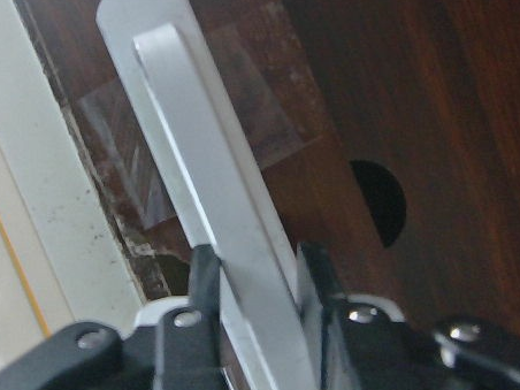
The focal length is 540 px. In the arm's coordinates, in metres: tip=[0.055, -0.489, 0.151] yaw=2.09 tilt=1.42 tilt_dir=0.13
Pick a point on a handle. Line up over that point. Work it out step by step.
Handle: at (213, 189)
Going straight down, the gripper lands at: (277, 253)
Gap right in the image ≈ -0.023 m
Gap up in the image ≈ 0.016 m
Image right, in the arm's axes = (cos(yaw), sin(yaw)) = (cos(2.09), sin(2.09)) = (-0.496, 0.868)
Image up, in the arm's axes = (-sin(yaw), cos(yaw)) = (-0.868, -0.496)
Move = gap right × image right + gap up × image up = -0.023 × (-0.496, 0.868) + 0.016 × (-0.868, -0.496) = (-0.002, -0.028) m
Goal = tip + move = (0.055, -0.489) + (-0.002, -0.028) = (0.053, -0.517) m
Distance to move = √((-0.002)² + (-0.028)²) = 0.028 m
Lined up already (within 0.02 m)? 0.028 ≥ 0.02, so no
